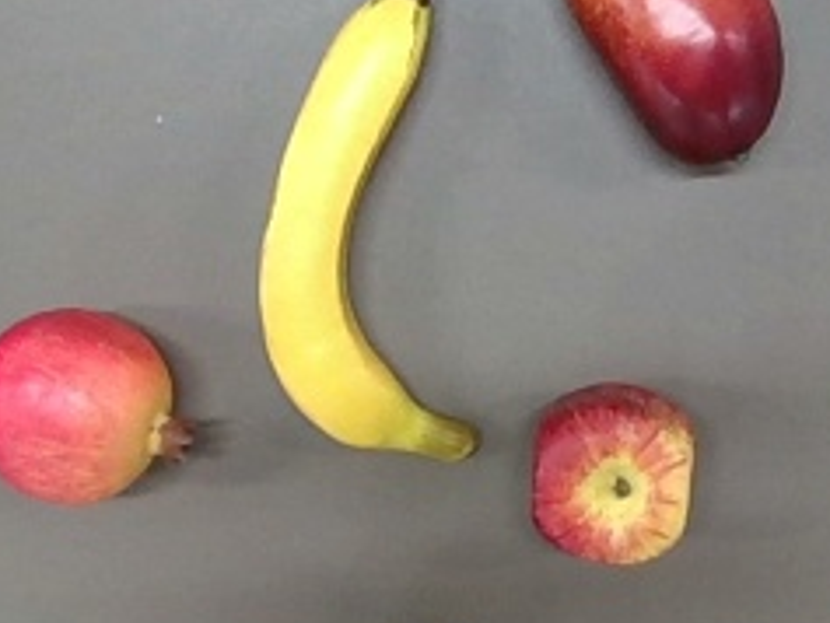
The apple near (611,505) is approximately 0.059 m in width.
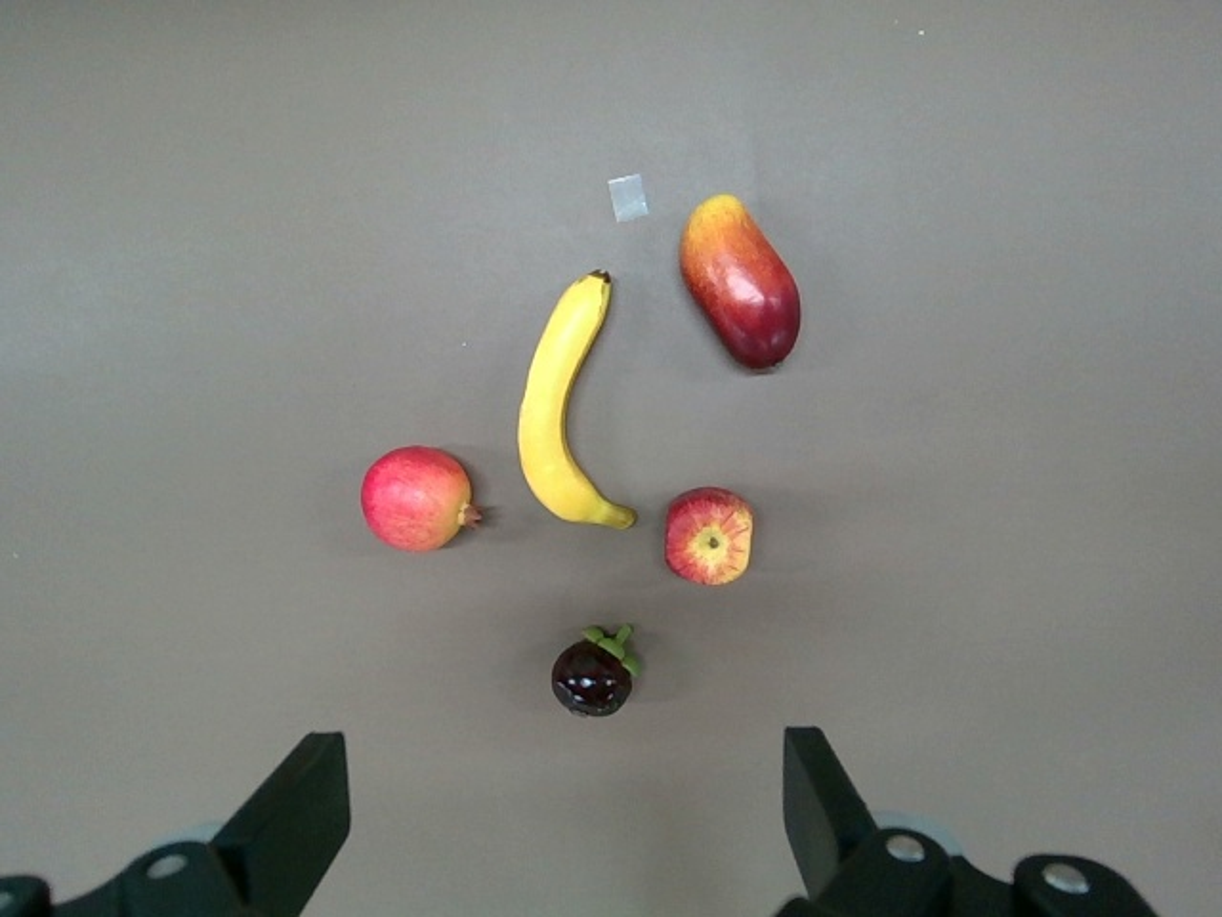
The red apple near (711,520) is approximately 0.059 m in width.
